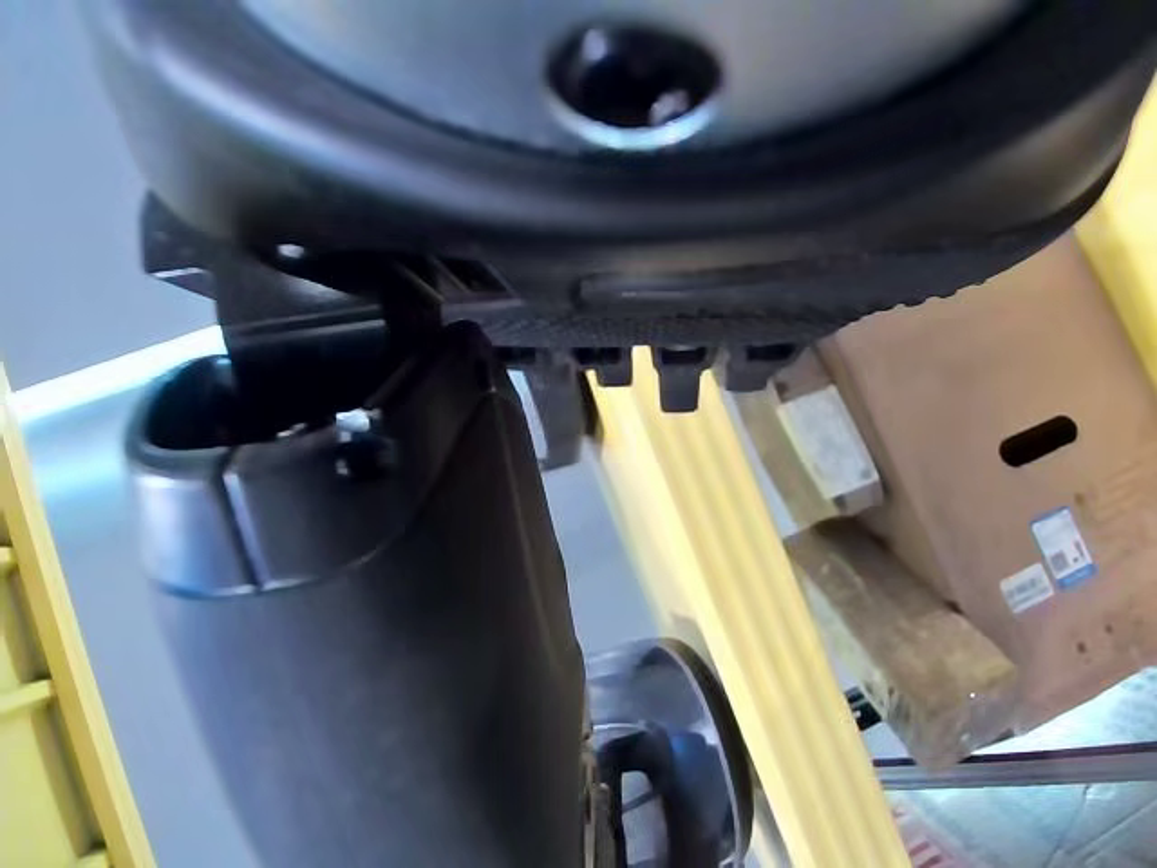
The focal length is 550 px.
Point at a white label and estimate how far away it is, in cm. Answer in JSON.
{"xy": [821, 429], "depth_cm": 46.6}
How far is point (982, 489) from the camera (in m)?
0.475
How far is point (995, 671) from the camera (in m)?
0.425
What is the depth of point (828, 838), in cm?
28.0
